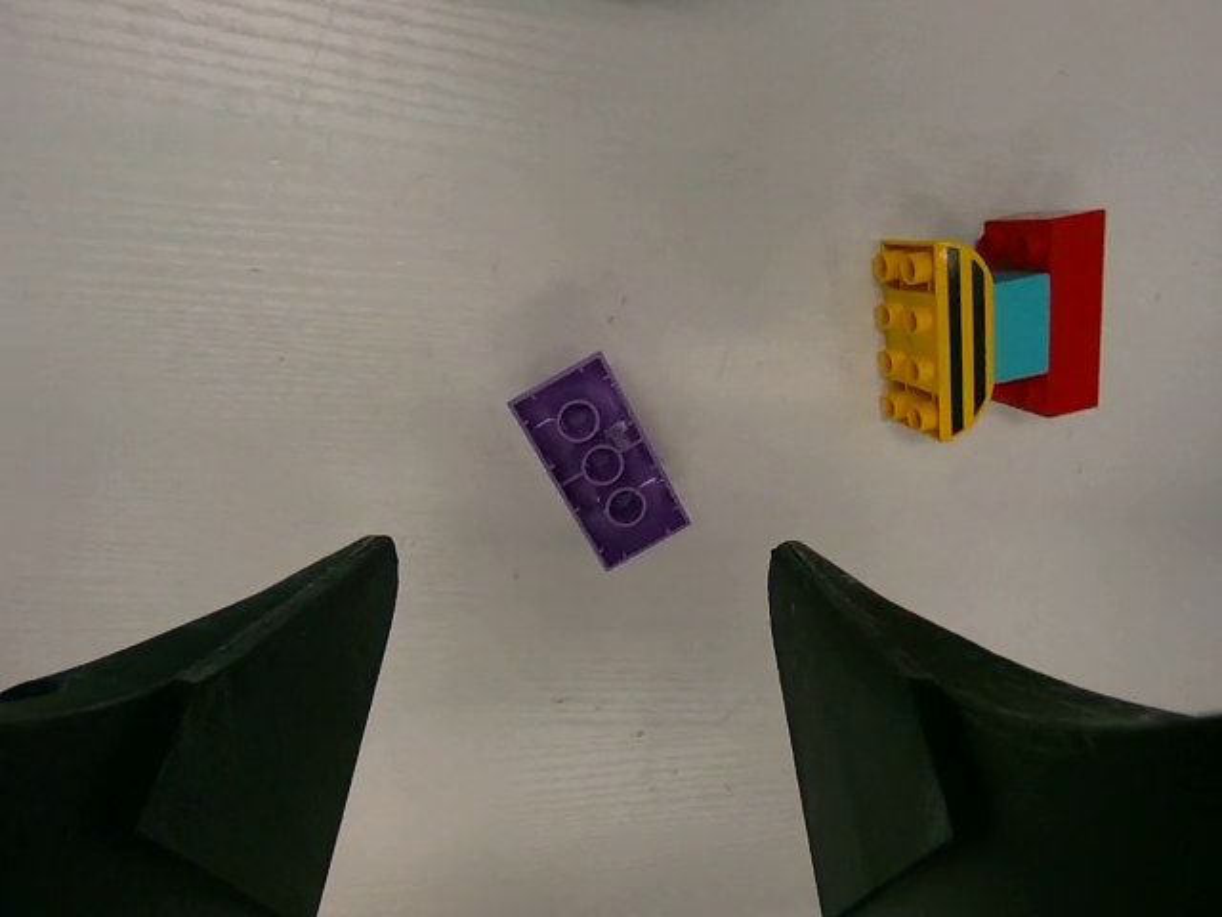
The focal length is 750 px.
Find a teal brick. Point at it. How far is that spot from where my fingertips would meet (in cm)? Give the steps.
Where the fingertips would meet: pixel (575, 555), depth ≈ 14.9 cm
Teal brick: pixel (1024, 295), depth ≈ 22.7 cm
Ahead = object depth - fingertip depth = 22.7 - 14.9 = 7.8 cm
Right of the fingertips ≈ 13.5 cm
Down from the fingertips ≈ -7.1 cm
Total distance = √(ahead² + right² + down²) = √(7.8² + 13.5² + (-7.1)²) = 17.1 cm
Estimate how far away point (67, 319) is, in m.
0.208
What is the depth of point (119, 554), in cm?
23.0
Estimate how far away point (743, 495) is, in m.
0.264
